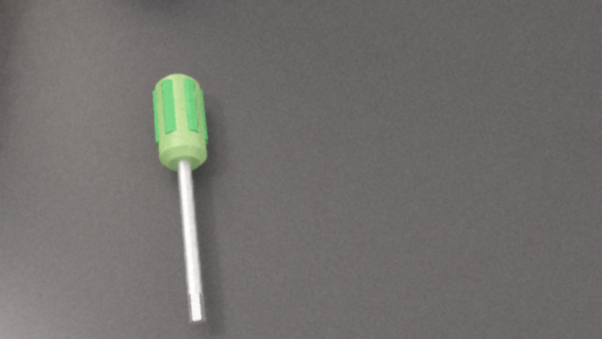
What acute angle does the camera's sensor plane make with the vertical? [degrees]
61 deg
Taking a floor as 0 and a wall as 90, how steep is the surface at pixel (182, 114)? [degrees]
9 deg
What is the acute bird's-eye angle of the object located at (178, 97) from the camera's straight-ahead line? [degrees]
13 deg
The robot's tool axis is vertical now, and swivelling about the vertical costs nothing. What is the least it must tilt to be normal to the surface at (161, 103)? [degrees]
52 deg
